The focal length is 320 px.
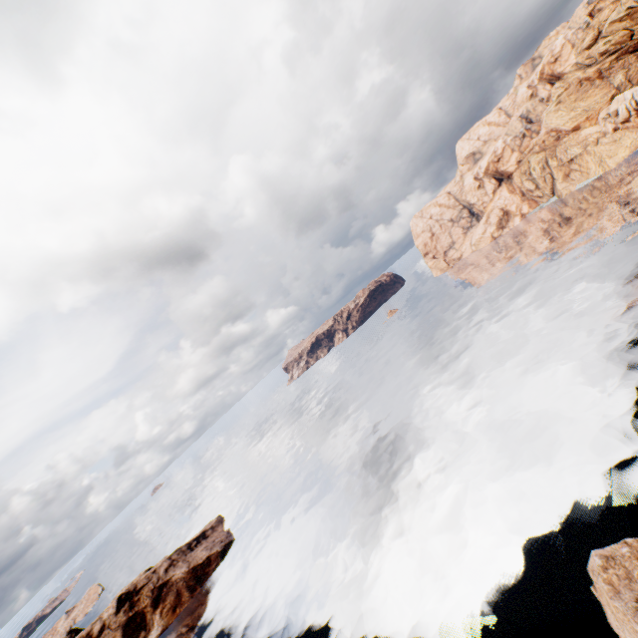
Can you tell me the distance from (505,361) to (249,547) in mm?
57389

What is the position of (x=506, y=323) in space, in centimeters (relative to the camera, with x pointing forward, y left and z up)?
(5944, -3501, -84)

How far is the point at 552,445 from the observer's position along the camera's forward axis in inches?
1248

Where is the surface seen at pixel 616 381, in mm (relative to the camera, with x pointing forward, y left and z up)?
(32312, -30142, -6311)

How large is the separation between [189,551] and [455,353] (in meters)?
72.2

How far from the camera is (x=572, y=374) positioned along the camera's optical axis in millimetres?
37406

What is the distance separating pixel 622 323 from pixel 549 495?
24353mm

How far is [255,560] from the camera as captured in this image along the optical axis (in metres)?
55.2

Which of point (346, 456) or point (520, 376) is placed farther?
point (346, 456)

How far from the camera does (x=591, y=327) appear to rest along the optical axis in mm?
41594

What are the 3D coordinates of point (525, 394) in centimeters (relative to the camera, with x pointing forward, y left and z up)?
(4034, -2616, -952)

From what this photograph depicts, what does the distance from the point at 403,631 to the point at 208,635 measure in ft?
121

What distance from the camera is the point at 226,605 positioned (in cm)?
5047

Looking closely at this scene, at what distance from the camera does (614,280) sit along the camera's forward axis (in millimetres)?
46156

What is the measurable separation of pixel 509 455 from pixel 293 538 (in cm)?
3724

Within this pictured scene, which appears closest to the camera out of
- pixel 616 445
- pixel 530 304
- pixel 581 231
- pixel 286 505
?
pixel 616 445

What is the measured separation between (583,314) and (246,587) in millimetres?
65373

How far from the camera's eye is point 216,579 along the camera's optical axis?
5997 centimetres

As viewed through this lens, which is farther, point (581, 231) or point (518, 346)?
point (581, 231)

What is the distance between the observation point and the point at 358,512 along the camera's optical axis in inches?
1788

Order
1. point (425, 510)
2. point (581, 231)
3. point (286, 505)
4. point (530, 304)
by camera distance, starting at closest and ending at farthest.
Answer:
1. point (425, 510)
2. point (530, 304)
3. point (286, 505)
4. point (581, 231)

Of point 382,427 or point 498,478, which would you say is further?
point 382,427

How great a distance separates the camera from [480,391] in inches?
1885
